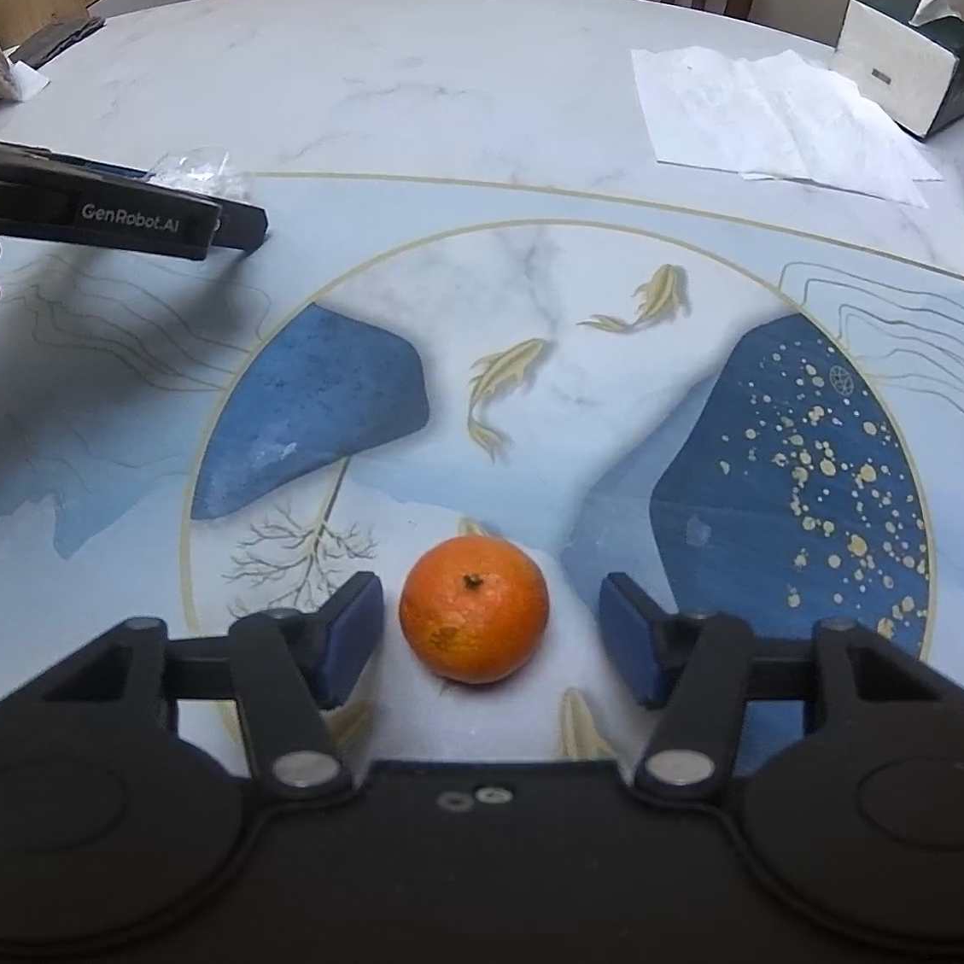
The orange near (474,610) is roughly 3.3 centimeters across.
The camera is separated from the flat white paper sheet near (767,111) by 31.9 centimeters.
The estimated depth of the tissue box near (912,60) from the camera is 29.6 centimeters.
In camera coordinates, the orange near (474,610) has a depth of 13.1 centimeters.
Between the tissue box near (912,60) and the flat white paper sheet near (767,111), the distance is 12.7 centimeters.
